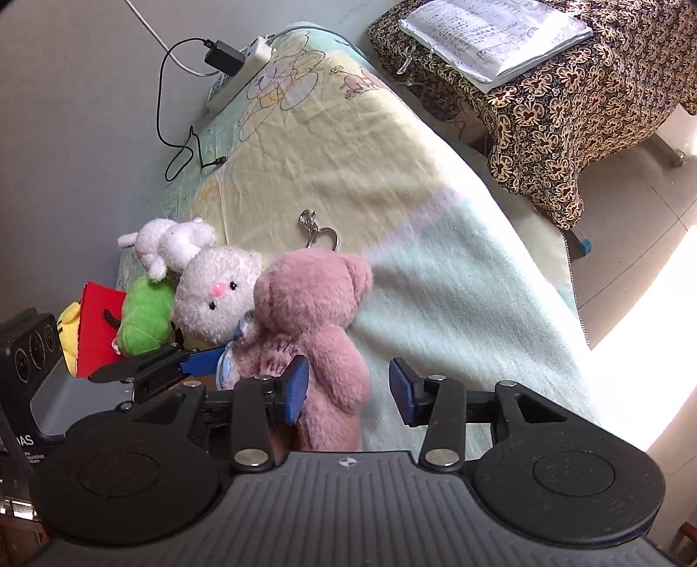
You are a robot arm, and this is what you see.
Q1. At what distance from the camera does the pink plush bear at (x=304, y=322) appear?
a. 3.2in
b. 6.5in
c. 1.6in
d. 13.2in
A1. b

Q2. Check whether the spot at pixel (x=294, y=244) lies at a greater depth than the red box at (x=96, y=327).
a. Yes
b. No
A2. b

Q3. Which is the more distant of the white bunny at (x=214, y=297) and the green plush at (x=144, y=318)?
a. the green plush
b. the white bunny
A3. a

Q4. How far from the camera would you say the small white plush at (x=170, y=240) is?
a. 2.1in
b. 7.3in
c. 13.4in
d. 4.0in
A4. c

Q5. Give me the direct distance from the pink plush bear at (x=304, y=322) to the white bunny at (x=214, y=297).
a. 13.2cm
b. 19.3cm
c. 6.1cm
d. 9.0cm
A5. d

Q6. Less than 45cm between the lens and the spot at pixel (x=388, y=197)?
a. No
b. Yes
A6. b

